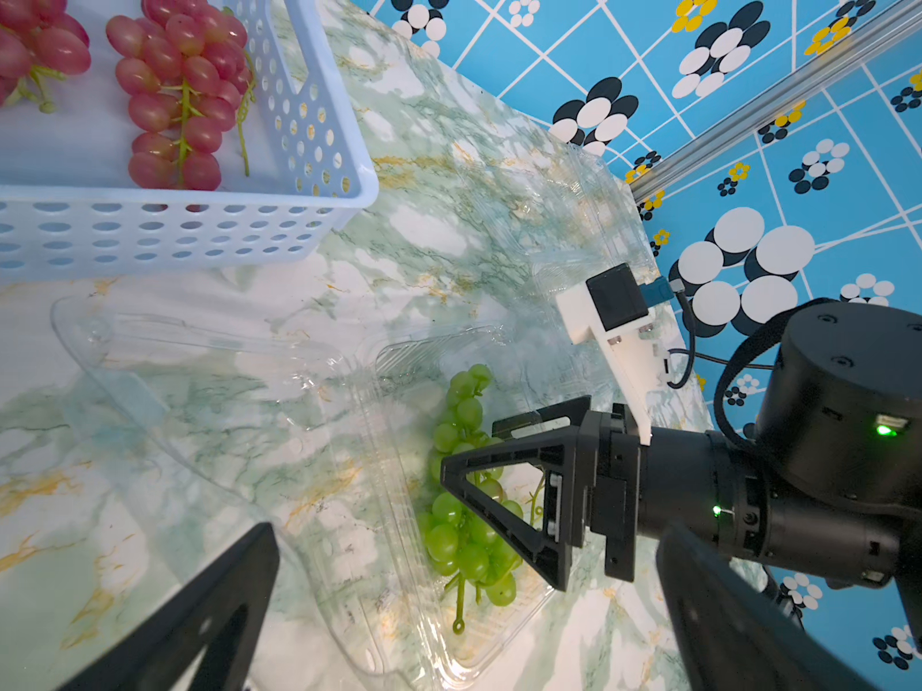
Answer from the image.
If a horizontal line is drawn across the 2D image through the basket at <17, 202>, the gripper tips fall below it.
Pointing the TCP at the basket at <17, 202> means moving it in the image up.
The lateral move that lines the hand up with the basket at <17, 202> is 148 millimeters to the left.
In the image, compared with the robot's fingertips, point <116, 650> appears lower.
